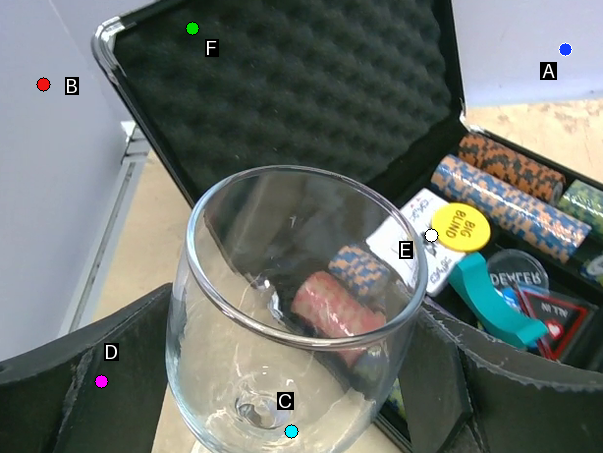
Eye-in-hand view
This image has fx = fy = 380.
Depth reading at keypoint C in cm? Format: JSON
{"result_cm": 11.0}

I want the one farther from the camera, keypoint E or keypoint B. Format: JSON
{"result": "keypoint B"}

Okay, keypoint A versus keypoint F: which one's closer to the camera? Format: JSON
{"result": "keypoint F"}

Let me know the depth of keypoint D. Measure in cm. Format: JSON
{"result_cm": 8.8}

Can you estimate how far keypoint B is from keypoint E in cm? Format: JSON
{"result_cm": 41.6}

